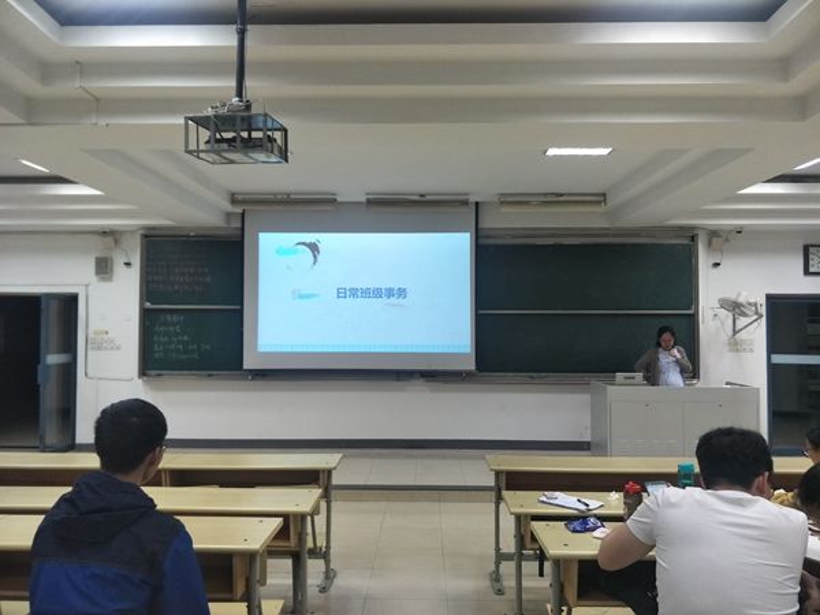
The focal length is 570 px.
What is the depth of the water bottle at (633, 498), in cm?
236.2
